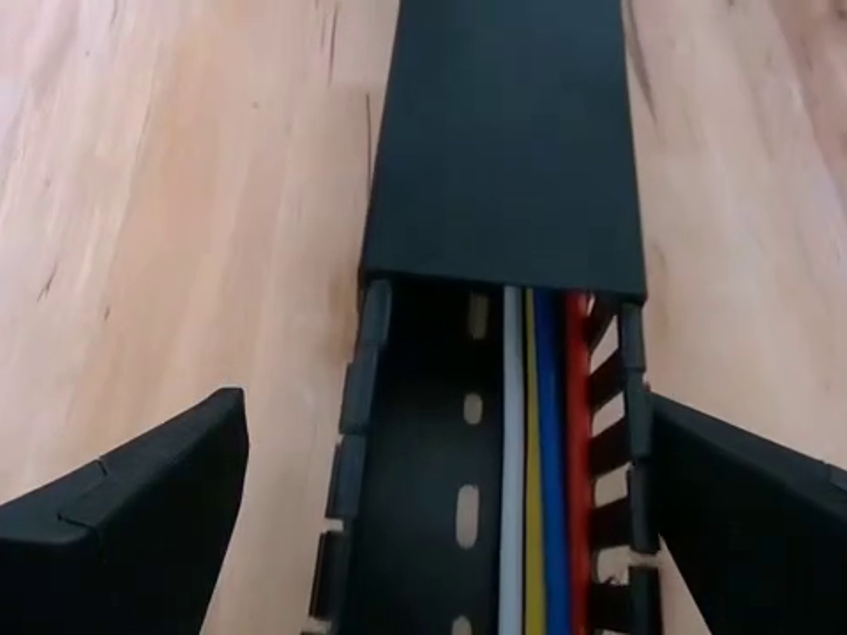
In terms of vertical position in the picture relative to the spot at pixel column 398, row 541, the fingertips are further up.
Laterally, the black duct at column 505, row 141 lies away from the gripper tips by 1.2 centimetres right.
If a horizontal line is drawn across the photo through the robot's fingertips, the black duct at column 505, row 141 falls above it.
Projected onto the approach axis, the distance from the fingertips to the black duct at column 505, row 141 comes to 2.2 centimetres.
